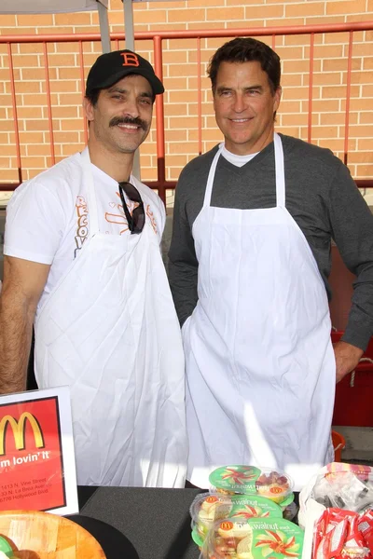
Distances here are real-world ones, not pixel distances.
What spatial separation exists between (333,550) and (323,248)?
43.0 inches

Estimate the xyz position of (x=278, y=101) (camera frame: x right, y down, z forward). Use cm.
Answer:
(30, -58, 186)

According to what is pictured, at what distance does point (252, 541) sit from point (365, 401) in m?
1.90

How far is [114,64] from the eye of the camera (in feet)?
5.74

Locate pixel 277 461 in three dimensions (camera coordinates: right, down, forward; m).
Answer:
(0.29, 0.57, 1.80)

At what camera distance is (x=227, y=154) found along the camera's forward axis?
1.86 metres

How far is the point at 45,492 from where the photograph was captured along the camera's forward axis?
110 centimetres

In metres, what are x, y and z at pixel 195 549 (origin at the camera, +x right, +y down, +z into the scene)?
(0.02, 0.48, 1.01)

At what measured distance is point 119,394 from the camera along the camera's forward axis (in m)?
1.63

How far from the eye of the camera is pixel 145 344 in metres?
1.67

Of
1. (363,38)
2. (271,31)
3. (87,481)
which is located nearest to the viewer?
(87,481)

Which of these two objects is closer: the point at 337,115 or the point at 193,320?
the point at 193,320

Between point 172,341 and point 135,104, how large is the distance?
740mm

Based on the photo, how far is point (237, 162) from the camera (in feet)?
5.97

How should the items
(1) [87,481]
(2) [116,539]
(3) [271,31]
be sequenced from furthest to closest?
(3) [271,31] > (1) [87,481] > (2) [116,539]

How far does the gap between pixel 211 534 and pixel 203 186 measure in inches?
46.7

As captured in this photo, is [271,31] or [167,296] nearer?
[167,296]

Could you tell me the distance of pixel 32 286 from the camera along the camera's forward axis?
5.10 ft

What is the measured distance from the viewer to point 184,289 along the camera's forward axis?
2059 millimetres

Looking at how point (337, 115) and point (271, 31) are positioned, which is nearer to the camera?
point (271, 31)

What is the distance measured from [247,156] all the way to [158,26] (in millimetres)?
3126

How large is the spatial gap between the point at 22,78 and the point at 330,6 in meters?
2.43

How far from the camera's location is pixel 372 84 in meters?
4.18
